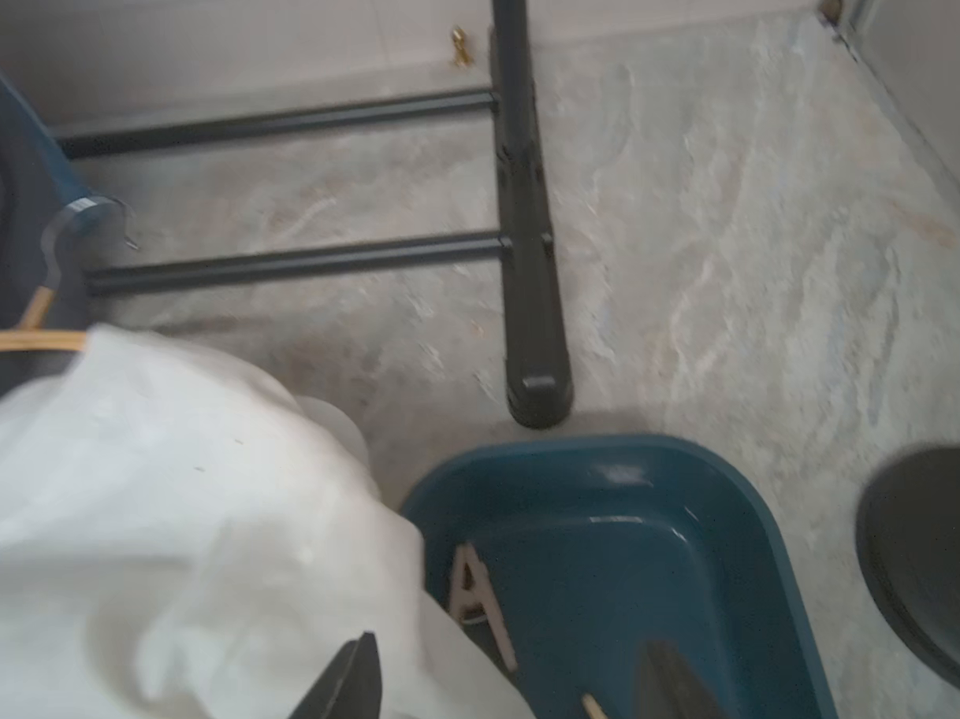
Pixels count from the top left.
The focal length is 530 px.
With col = int(2 * x / width), which index would the blue tray at column 711, row 515 get, column 0 or column 1?
column 1
Would turning the camera right reduce the error in centring the blue tray at column 711, row 515?
yes
